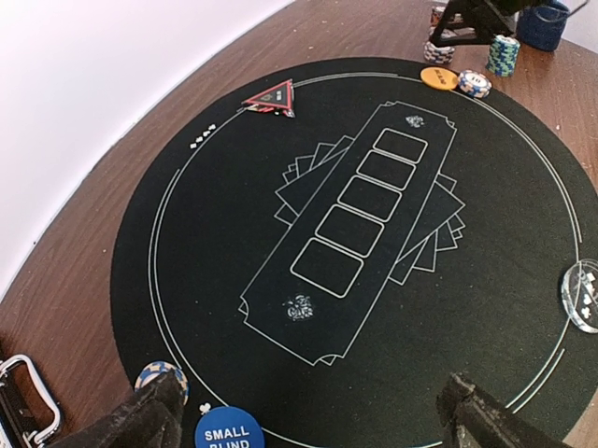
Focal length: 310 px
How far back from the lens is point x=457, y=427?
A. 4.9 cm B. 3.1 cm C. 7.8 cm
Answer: C. 7.8 cm
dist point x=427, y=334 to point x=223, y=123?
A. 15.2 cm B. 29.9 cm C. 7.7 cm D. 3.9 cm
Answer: B. 29.9 cm
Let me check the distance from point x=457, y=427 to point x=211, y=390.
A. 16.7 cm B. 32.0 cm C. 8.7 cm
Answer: A. 16.7 cm
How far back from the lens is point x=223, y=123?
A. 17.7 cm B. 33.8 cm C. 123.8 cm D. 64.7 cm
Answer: B. 33.8 cm
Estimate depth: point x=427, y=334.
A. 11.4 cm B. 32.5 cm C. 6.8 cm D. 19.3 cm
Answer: D. 19.3 cm
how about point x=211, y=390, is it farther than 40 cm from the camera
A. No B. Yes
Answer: A. No
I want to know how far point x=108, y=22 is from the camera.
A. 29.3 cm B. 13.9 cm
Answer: A. 29.3 cm
